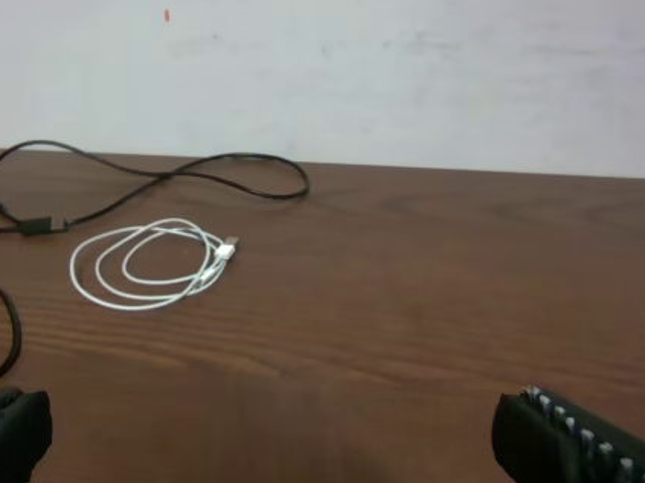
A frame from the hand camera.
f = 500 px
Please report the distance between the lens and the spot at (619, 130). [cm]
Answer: Approx. 58.7 centimetres
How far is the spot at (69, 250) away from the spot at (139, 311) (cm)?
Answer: Approx. 11.7 centimetres
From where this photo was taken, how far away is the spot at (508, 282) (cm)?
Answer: Approx. 42.0 centimetres
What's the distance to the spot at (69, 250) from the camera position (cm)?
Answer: Approx. 42.1 centimetres
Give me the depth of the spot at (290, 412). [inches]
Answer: Approx. 11.5 inches
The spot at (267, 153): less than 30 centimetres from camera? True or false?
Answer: False
